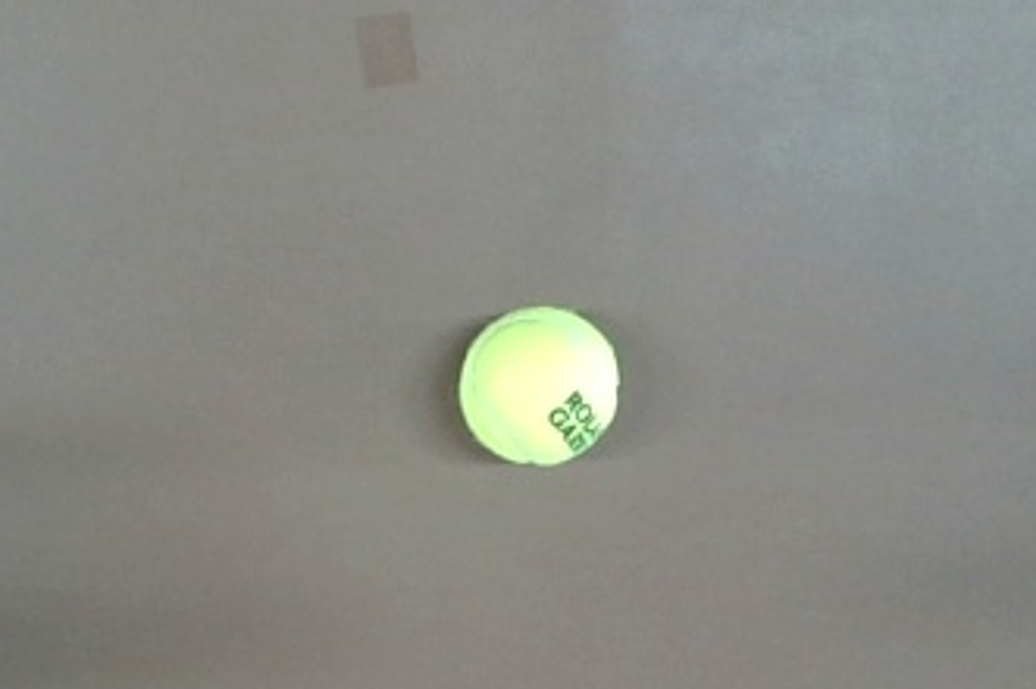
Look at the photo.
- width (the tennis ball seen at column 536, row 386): 0.068 m
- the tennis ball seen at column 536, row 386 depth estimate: 0.511 m
